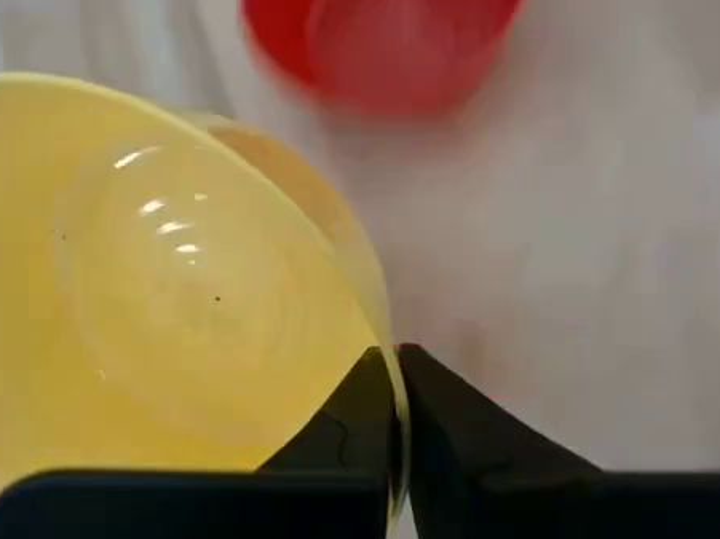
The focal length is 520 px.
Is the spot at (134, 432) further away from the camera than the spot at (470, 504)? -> yes
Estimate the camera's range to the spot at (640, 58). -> 0.210m
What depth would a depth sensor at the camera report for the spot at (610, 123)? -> 0.211m
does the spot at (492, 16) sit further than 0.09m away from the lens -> yes
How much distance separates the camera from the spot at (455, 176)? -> 0.226m
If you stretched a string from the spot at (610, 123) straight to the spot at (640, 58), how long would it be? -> 0.028m
